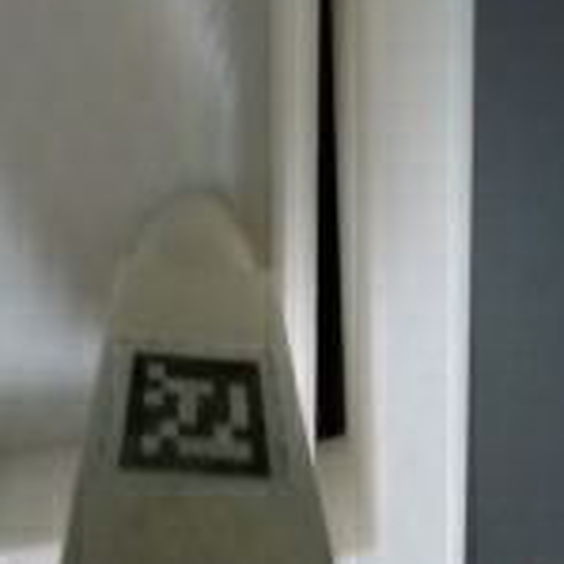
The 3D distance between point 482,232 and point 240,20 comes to seven centimetres.
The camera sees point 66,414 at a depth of fourteen centimetres.
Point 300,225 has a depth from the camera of thirteen centimetres.
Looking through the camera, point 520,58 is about fifteen centimetres away.
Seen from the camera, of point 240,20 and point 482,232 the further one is point 482,232.
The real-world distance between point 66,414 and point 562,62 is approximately thirteen centimetres.
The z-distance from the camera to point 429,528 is thirteen centimetres.
